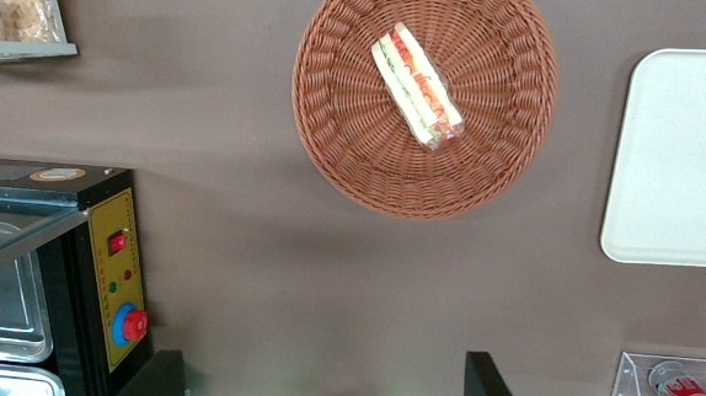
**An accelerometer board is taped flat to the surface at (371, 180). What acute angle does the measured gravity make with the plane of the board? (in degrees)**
37°

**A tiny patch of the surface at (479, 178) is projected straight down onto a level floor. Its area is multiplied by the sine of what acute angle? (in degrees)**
38°

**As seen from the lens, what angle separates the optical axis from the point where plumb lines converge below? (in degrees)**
18°

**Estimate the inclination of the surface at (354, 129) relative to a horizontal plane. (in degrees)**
1°

